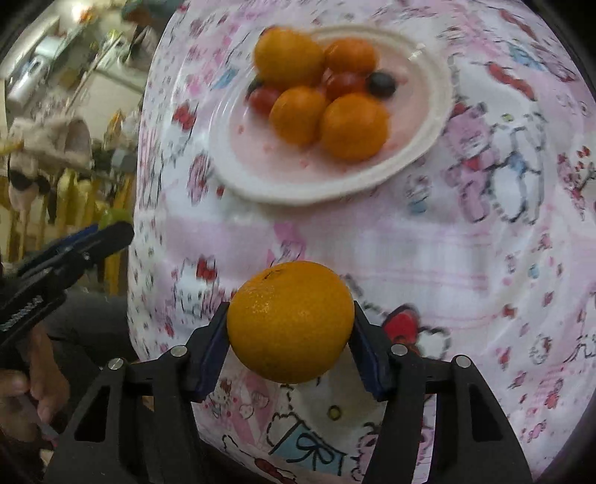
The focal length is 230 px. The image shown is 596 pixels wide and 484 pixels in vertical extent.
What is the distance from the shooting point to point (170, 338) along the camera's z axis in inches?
7.51

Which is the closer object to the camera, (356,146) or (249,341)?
(249,341)

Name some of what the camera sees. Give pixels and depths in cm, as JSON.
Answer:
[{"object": "orange", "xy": [291, 322], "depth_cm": 8.3}]

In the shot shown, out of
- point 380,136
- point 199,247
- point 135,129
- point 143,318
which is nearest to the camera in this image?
point 380,136

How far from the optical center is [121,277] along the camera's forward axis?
3.876 ft

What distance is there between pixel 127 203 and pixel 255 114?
4.526 ft

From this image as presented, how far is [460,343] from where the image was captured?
3.35 inches

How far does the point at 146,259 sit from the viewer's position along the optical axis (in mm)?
213

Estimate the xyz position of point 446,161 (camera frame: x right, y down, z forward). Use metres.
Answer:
(0.093, -0.051, 0.105)

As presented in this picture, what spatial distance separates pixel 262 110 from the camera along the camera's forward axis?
0.16 m

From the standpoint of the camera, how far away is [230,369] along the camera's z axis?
15.6cm

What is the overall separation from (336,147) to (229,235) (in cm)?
10.6

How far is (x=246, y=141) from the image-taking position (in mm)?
181

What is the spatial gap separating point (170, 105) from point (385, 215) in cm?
28.3

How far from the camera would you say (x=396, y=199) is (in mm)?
122

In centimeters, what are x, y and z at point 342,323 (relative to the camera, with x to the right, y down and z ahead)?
(2.2, 3.1, 8.9)

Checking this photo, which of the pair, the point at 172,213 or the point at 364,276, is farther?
the point at 172,213

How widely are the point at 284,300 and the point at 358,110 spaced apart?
4.32 inches
